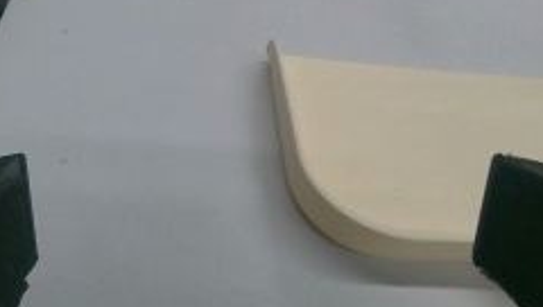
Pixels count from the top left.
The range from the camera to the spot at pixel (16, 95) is 7.2 inches.
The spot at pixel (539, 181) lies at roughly 3.5 inches from the camera.
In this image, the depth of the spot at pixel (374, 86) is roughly 9.2 inches.
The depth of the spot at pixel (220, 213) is 6.7 inches.
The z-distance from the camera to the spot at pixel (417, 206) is 7.6 inches.
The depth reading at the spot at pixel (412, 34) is 10.6 inches.
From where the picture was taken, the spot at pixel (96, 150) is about 6.9 inches away.
